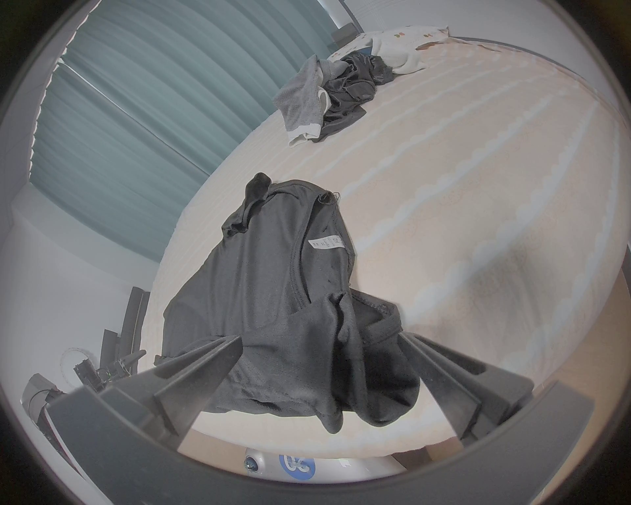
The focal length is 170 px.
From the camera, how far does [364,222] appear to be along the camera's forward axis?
173 mm

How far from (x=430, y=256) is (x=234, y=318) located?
25.2cm

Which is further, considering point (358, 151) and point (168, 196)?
point (168, 196)

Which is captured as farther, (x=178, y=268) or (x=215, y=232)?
(x=178, y=268)

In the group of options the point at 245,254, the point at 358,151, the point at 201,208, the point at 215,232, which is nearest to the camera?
the point at 358,151

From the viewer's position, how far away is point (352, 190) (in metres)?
0.20

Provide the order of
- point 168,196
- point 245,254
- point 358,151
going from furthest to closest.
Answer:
point 168,196, point 245,254, point 358,151

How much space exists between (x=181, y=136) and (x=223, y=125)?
396mm

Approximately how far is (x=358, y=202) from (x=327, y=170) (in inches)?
3.86

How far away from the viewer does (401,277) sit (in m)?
0.13

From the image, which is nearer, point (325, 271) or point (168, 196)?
point (325, 271)

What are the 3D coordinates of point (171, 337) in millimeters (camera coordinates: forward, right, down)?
(345, -387, 229)

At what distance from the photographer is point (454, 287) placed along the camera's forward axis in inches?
4.04

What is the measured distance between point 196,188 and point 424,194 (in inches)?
77.41

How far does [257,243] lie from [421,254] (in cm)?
22.5

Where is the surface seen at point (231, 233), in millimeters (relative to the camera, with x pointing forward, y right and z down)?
(331, -174, -38)

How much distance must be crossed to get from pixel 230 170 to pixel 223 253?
1.854 ft

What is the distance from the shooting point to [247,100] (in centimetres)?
104.9

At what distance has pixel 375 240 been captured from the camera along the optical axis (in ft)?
0.52

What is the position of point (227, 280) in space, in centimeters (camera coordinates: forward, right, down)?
(27.5, -15.2, 4.9)

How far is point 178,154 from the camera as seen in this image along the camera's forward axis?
3.805 feet

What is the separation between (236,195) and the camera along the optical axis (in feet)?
1.48

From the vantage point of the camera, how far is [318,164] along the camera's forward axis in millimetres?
275
